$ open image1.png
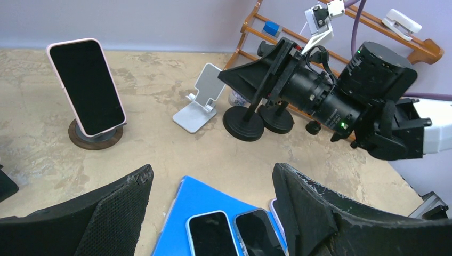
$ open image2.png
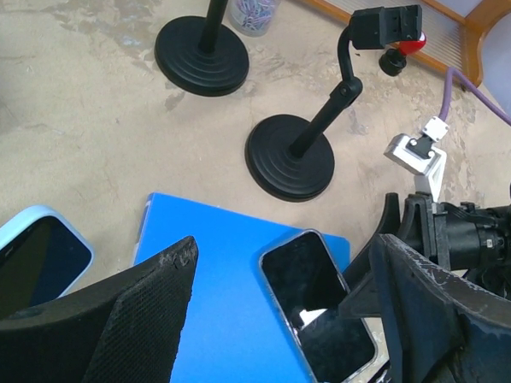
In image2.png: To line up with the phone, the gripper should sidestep left.
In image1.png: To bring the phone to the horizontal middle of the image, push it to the right.
